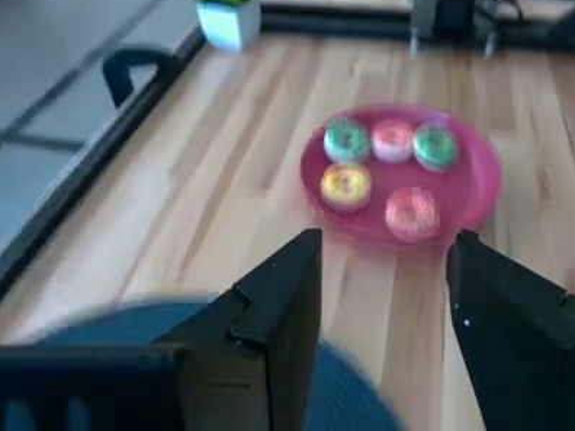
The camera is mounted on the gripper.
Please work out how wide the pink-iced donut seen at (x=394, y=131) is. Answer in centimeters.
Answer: 4.8 centimeters.
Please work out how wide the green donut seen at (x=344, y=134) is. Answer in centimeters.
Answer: 5.3 centimeters.
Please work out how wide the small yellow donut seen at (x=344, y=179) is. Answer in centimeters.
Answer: 5.3 centimeters.
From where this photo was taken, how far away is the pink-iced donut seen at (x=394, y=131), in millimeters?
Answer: 566 millimeters.
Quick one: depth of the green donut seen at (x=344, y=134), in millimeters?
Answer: 555 millimeters.
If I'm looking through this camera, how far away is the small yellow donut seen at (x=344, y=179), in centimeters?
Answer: 50.8 centimeters.
